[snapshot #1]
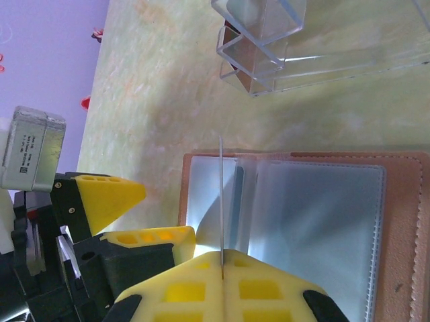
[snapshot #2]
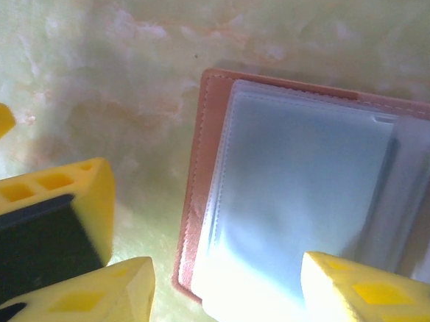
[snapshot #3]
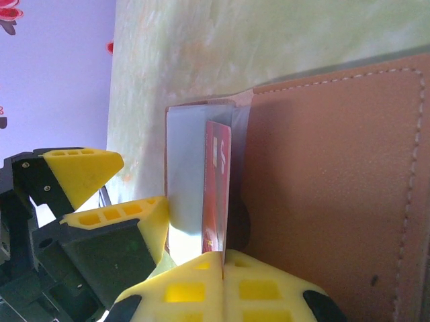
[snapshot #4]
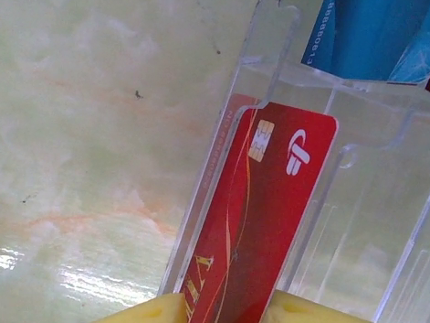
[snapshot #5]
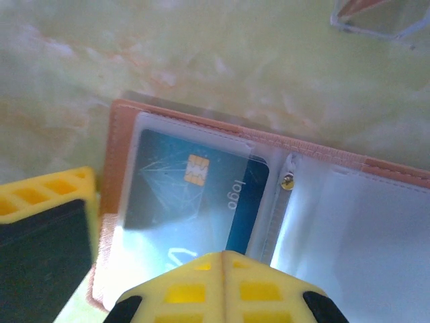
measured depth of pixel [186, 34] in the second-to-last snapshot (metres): 0.117
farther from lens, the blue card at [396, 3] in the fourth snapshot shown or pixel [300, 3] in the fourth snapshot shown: pixel [300, 3] in the fourth snapshot shown
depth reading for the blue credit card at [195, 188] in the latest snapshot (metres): 0.105
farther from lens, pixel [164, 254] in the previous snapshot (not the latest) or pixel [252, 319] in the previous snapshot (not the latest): pixel [164, 254] in the previous snapshot (not the latest)
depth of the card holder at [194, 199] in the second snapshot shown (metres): 0.133
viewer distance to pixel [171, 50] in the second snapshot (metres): 0.129
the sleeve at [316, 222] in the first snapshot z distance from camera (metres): 0.120
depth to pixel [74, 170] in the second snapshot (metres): 0.106
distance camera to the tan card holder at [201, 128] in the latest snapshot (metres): 0.101
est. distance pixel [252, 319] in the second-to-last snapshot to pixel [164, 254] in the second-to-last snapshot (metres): 0.061
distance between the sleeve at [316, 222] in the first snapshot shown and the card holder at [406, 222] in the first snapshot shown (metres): 0.035
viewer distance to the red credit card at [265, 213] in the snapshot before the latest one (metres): 0.081
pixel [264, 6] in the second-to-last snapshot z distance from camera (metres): 0.118
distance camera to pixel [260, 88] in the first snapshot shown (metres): 0.168
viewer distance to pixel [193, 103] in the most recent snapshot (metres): 0.109
